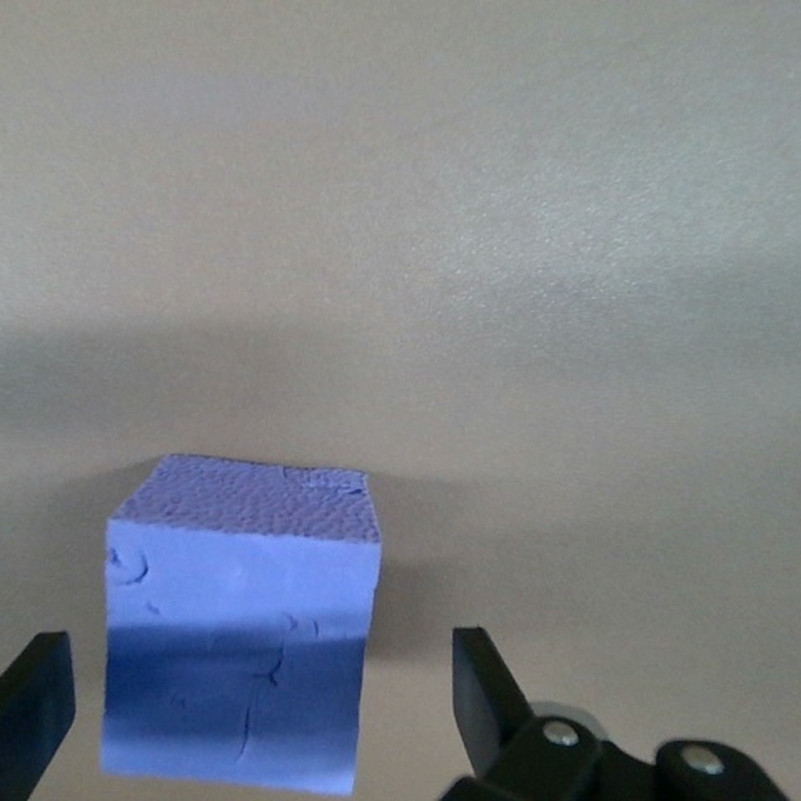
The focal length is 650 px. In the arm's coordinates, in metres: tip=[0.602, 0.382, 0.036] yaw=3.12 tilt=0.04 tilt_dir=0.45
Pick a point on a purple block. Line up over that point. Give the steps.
Purple block: pixel (241, 641)
Spot straight below the gripper: (265, 638)
Gap right in the picture ≈ -0.002 m
Gap up in the picture ≈ 0.014 m
Picture right, in the arm's axes = (cos(yaw), sin(yaw)) = (cos(3.12), sin(3.12)) = (-1.000, 0.022)
Picture up, in the arm's axes = (-sin(yaw), cos(yaw)) = (-0.022, -1.000)
Move = gap right × picture right + gap up × picture up = -0.002 × (-1.000, 0.022) + 0.014 × (-0.022, -1.000) = (0.002, -0.014) m
Goal = tip + move = (0.602, 0.382) + (0.002, -0.014) = (0.604, 0.368) m
Length of the move = √(0.002² + (-0.014)²) = 0.014 m
Lined up already (within 0.02 m)? 0.014 < 0.02, so yes
